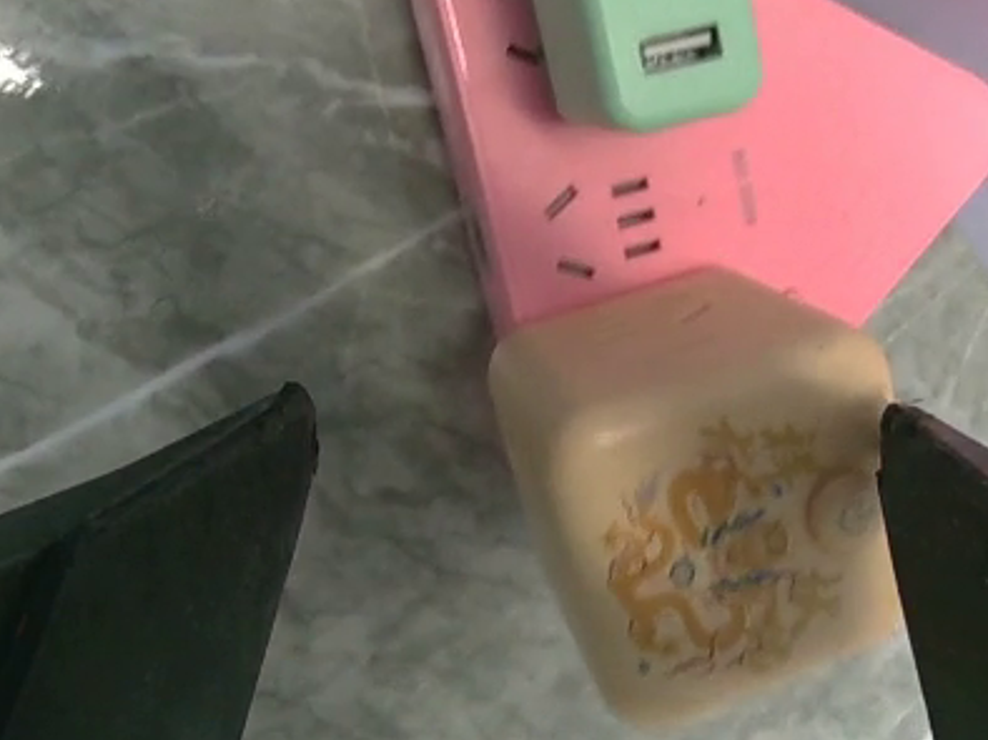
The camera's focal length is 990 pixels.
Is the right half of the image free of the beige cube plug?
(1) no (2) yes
(1) no

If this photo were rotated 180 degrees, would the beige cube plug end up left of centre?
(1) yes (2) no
(1) yes

